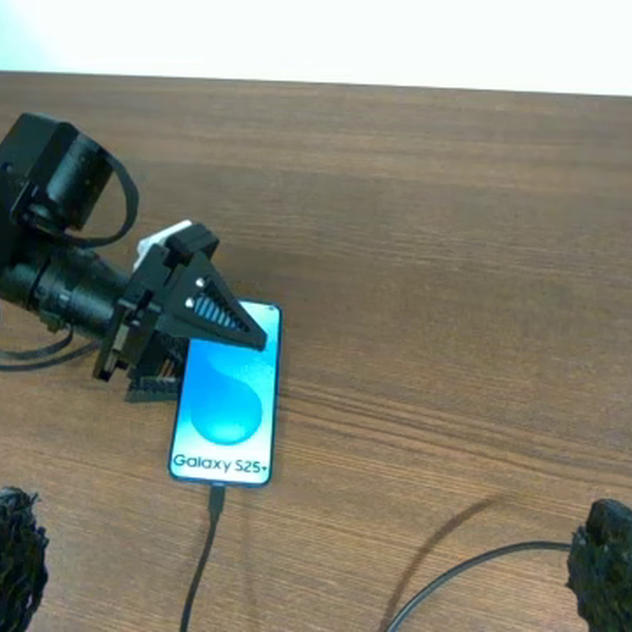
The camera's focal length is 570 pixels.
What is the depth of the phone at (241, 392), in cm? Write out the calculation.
Real size: about 7.1 cm
Edge pixels: (182, 388), (276, 395)
Apparent size = sqrt((276 - 182)^2 + (395 - 388)^2) = 94 px
Distance from the camera = focal length * real size / apparent size = 570 * 7.1 / 94 = 43.1 cm
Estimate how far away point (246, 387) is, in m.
0.431
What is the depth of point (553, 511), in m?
0.388
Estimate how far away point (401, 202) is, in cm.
55.7
